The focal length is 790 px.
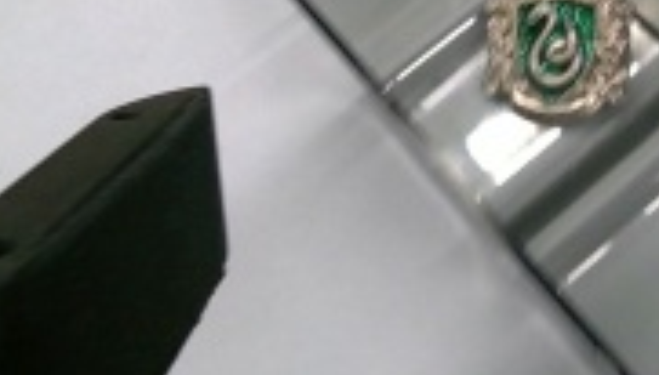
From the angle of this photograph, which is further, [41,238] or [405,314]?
[405,314]

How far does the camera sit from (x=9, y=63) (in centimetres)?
23.2

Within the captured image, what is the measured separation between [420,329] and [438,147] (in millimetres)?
41

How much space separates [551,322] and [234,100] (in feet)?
0.31

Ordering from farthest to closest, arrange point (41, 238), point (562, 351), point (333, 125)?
point (333, 125)
point (562, 351)
point (41, 238)

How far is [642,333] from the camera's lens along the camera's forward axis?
0.509 ft

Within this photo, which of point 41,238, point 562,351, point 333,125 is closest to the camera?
point 41,238

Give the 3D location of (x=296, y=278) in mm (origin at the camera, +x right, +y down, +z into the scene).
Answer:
(-6, 20, 186)

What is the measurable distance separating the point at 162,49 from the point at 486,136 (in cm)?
9.1

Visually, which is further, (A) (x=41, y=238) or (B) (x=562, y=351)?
(B) (x=562, y=351)

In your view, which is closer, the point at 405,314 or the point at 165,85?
the point at 405,314

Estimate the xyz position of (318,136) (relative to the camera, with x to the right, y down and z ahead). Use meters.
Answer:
(-0.002, -0.012, 0.195)

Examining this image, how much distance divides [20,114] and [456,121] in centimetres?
11.7

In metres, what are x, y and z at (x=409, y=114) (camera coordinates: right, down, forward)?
(0.019, -0.017, 0.185)

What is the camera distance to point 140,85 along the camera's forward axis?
0.22 meters

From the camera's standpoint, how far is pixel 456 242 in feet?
0.58

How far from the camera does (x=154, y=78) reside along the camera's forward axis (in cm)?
21.5

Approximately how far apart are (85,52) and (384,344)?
11.5 cm

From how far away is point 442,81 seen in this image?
7.32 inches

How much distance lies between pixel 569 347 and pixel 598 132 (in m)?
0.05

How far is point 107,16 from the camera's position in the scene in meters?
0.23

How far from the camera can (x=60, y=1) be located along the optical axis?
0.23 meters

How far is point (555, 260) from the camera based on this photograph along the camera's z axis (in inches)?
6.51
